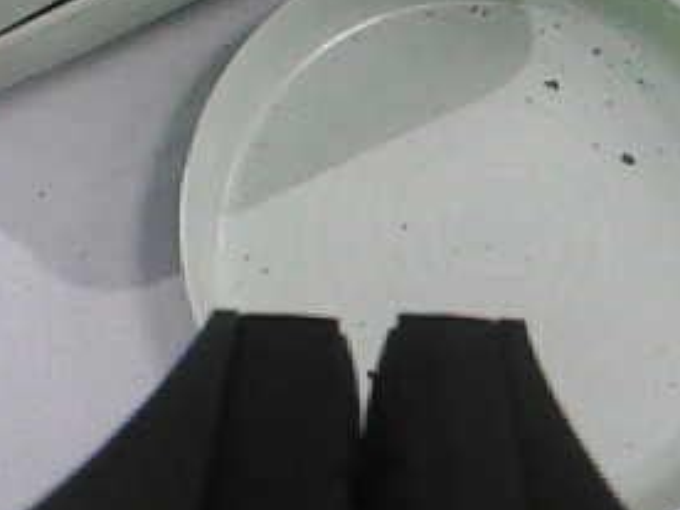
Judging by eye, the point at 508,444 is 94 mm from the camera.
The point at 262,146 is at a depth of 367 mm.
Taking depth into account, the point at 119,215 and the point at 449,57 are 113 mm apart.
The point at 284,151 is at a depth of 367 mm.
Along the viewing axis, the point at 119,215 lies beyond the point at 255,466 by 274 mm.
